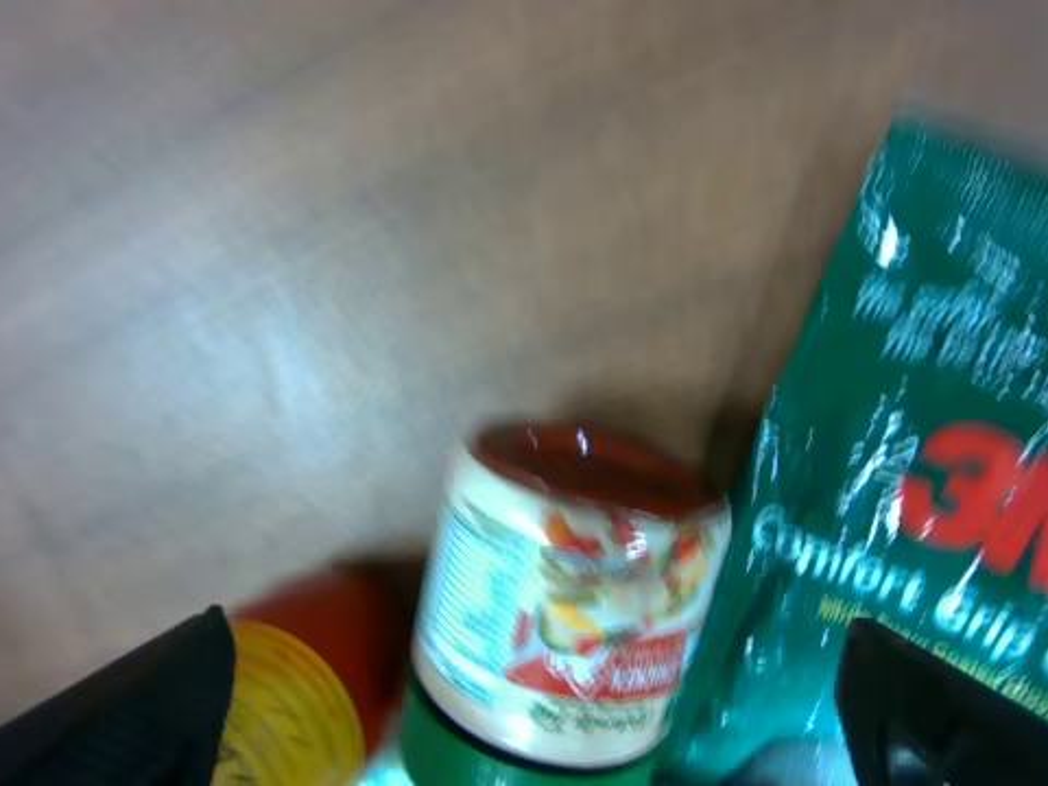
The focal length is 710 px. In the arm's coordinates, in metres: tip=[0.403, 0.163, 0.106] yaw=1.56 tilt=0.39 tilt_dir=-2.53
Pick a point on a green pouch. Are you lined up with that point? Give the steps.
Green pouch: pixel (985, 501)
Going straight down, the gripper lands at: (596, 531)
Gap right in the picture ≈ 0.086 m
Gap up in the picture ≈ 0.002 m
Picture right, in the arm's axes = (cos(yaw), sin(yaw)) = (cos(1.56), sin(1.56)) = (0.011, 1.000)
Picture up, in the arm's axes = (-sin(yaw), cos(yaw)) = (-1.000, 0.011)
Move = gap right × picture right + gap up × picture up = 0.086 × (0.011, 1.000) + 0.002 × (-1.000, 0.011) = (-0.001, 0.086) m
Goal = tip + move = (0.403, 0.163) + (-0.001, 0.086) = (0.402, 0.249) m
Length of the move = √((-0.001)² + 0.086²) = 0.086 m
Lined up (within 0.02 m)? 0.086 ≥ 0.02, so no
